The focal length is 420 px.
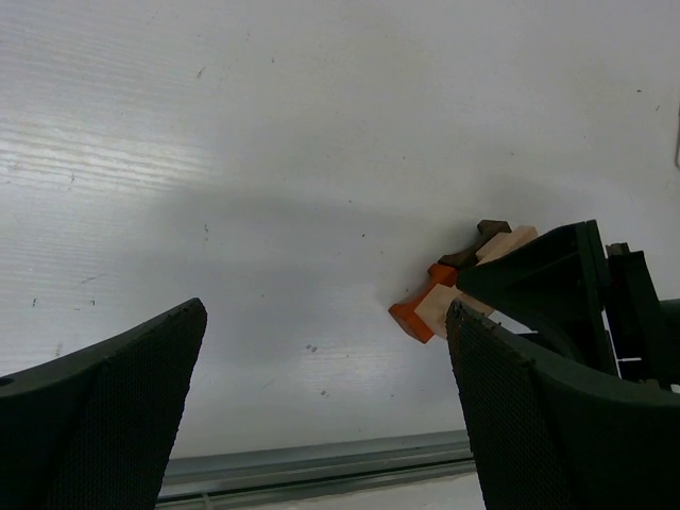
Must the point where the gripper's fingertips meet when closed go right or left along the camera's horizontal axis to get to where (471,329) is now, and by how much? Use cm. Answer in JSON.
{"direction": "right", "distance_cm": 4.4}

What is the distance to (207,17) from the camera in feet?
0.880

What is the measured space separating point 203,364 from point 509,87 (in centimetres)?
34.1

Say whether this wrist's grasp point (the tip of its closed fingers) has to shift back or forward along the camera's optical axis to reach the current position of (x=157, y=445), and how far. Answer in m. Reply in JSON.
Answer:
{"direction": "back", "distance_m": 0.035}

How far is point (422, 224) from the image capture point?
349 millimetres

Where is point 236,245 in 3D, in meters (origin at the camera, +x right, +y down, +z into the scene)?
(-0.073, -0.009, 0.295)

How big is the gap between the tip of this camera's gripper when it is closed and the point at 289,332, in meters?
0.176

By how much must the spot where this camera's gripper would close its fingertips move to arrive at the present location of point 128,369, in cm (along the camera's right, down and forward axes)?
(-4.4, 1.0, -5.1)

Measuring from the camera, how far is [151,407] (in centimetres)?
11.1

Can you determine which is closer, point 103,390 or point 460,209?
point 103,390

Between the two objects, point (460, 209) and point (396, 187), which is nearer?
point (396, 187)

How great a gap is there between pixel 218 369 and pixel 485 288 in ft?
0.633

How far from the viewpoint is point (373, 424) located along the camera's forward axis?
14.12 inches

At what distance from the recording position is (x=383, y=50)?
316 mm

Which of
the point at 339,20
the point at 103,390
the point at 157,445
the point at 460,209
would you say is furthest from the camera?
the point at 460,209

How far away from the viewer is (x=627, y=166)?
0.431 meters

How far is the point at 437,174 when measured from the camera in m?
0.348

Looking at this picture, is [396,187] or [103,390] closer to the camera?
[103,390]

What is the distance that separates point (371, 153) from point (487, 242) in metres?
0.120

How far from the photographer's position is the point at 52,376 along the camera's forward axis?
0.264 feet

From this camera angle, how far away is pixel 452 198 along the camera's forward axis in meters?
0.357

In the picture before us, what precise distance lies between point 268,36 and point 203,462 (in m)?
0.308

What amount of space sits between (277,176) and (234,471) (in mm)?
224

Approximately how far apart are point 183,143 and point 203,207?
0.043 metres

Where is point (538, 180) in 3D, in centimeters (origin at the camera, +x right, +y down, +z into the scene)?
(18.6, -7.4, 38.9)

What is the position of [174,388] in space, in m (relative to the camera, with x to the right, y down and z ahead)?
(-0.050, 0.039, 0.125)

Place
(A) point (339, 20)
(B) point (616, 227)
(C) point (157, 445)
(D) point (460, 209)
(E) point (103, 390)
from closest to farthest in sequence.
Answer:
(E) point (103, 390) → (C) point (157, 445) → (A) point (339, 20) → (D) point (460, 209) → (B) point (616, 227)
